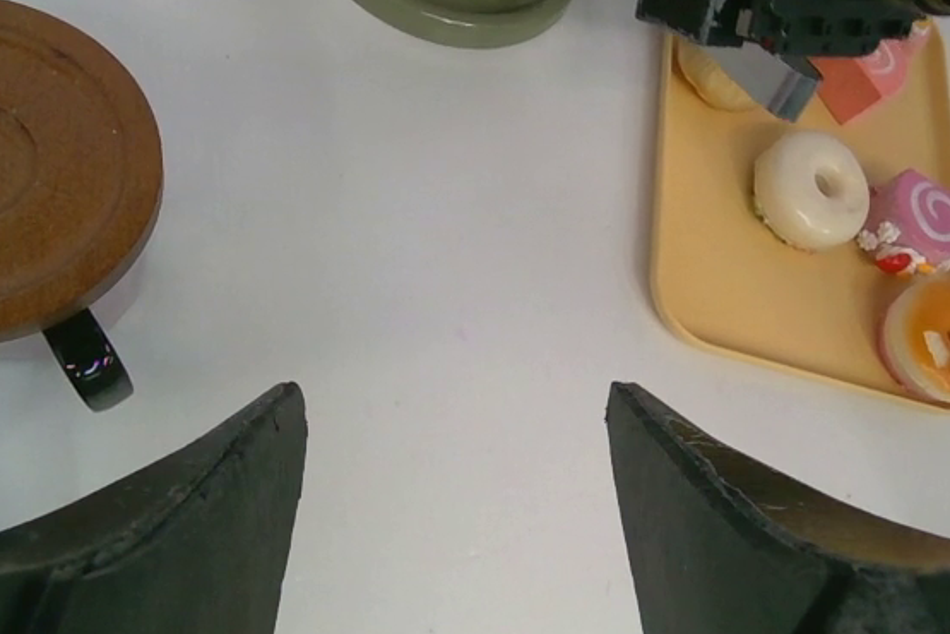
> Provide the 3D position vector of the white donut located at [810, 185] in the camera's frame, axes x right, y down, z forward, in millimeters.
[192, -70, 406]
